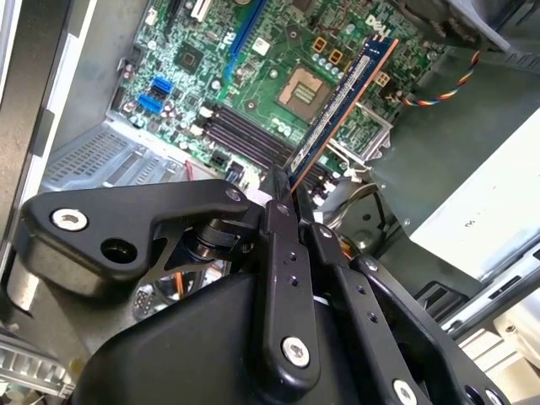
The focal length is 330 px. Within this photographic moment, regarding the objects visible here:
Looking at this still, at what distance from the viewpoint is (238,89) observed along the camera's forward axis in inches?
12.78

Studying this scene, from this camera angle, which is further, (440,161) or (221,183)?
(440,161)

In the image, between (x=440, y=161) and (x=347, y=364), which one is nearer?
(x=347, y=364)

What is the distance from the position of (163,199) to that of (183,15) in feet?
0.880

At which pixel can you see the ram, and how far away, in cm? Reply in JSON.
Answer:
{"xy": [342, 101], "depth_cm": 13.5}

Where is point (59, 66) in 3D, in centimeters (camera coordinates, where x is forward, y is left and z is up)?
(17.4, 11.0, 7.2)

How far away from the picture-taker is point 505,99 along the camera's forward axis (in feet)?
0.723

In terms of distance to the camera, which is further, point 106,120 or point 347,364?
point 106,120

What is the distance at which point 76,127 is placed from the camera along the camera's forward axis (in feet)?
0.956

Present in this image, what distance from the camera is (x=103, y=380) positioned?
0.051 meters

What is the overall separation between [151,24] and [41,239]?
0.953 ft

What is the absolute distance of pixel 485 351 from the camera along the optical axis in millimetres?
527

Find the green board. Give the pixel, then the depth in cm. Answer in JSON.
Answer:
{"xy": [278, 51], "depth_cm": 30.8}

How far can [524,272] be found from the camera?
0.791ft

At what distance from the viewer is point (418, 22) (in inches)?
9.82

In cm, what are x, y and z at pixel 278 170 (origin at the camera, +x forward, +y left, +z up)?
(15.4, -0.4, 1.4)

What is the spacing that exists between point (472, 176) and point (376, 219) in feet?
0.637

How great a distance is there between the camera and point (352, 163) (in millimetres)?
341

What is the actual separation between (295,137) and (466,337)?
0.236 m
